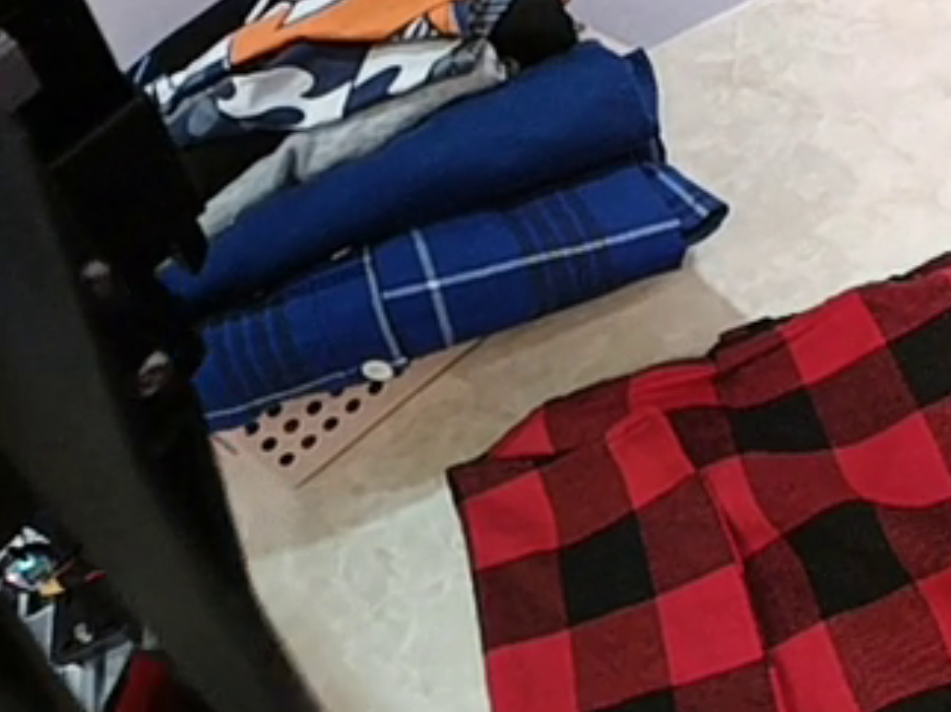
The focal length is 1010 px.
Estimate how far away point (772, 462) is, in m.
0.38
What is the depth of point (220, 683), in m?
0.09
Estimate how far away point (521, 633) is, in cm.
41.4
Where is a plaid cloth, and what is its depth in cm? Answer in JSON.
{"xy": [922, 627], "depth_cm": 32.3}
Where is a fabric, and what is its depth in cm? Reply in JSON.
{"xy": [468, 276], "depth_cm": 38.5}
